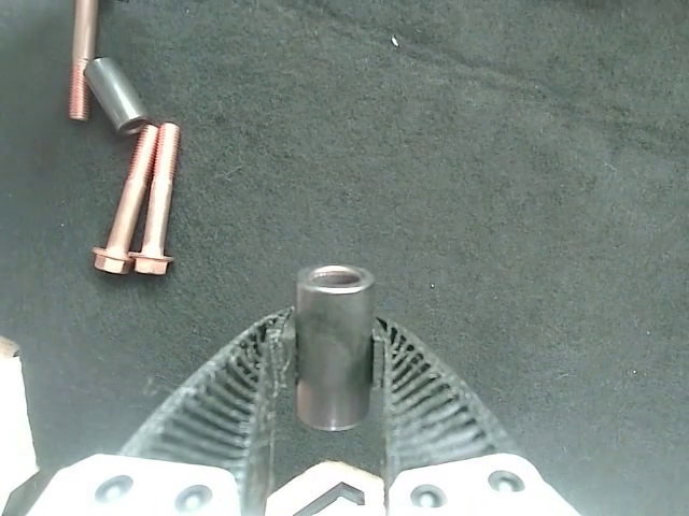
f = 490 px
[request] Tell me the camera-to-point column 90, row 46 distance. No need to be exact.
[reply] 24 cm
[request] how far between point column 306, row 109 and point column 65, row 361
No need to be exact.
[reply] 18 cm
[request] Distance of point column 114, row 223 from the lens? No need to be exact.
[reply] 24 cm
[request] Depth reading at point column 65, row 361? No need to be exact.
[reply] 26 cm
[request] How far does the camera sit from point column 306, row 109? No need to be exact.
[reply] 26 cm
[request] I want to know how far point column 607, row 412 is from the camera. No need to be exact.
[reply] 24 cm
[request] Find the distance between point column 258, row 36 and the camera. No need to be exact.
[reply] 26 cm
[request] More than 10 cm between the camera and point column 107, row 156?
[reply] yes
